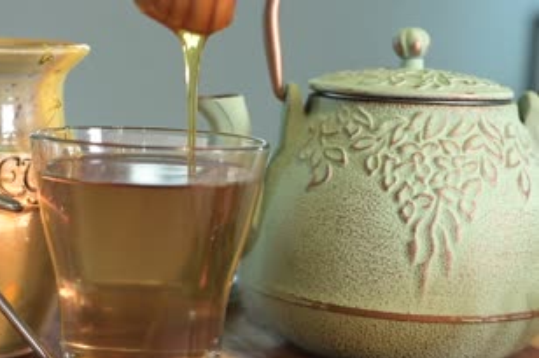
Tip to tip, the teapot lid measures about 3.0 inches.
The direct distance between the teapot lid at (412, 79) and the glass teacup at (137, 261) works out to 5.9 inches.
